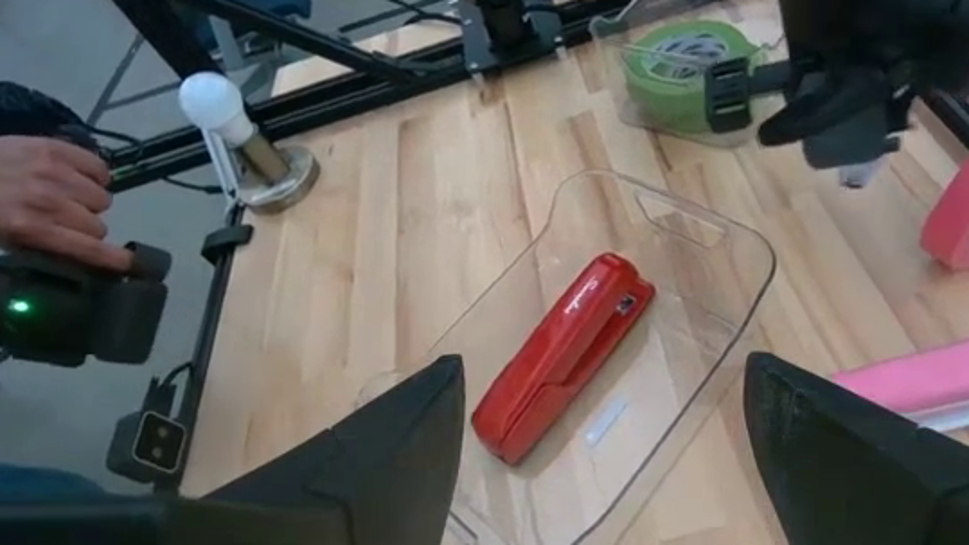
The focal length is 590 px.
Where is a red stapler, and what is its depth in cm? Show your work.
Pixel: (585, 326)
Opposite edges: (487, 448), (632, 266)
Size in the image = √((632 − 487)² + (448 − 266)²) = 233 px
Real size ≈ 16.8 cm
Distance = focal length × real size / size in the image = 590 × 16.8 / 233 = 42.5 cm
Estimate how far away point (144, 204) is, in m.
0.760
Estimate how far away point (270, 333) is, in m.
0.568
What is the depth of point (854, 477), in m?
0.074
